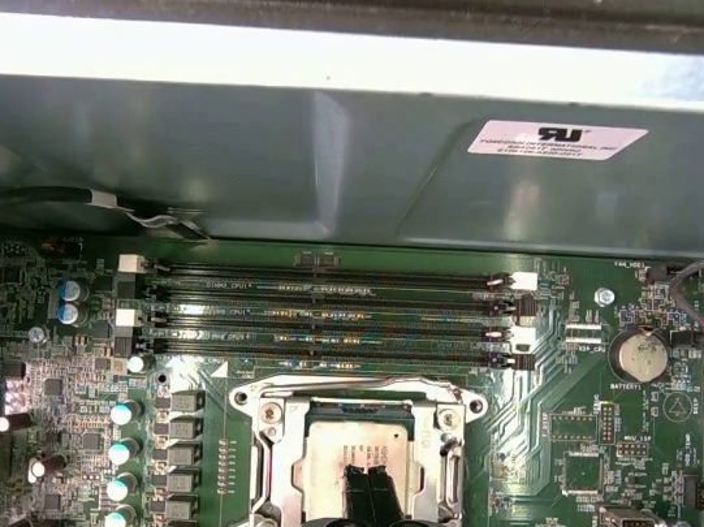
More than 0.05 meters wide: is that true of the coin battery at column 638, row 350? No
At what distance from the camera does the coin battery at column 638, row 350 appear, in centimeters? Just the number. 20.8
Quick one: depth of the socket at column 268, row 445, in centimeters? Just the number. 20.4
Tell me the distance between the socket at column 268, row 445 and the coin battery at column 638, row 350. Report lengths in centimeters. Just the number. 15.4
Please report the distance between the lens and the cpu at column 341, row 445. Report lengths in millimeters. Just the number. 202
